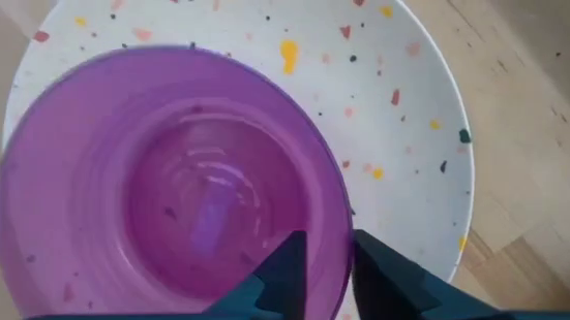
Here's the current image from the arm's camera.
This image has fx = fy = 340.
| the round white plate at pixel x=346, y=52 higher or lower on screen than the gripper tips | higher |
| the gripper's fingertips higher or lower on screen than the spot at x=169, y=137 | lower |
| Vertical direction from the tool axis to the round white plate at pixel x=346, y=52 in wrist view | up |
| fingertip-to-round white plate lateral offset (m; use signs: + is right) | 0.01 |
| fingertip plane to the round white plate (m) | 0.05 |
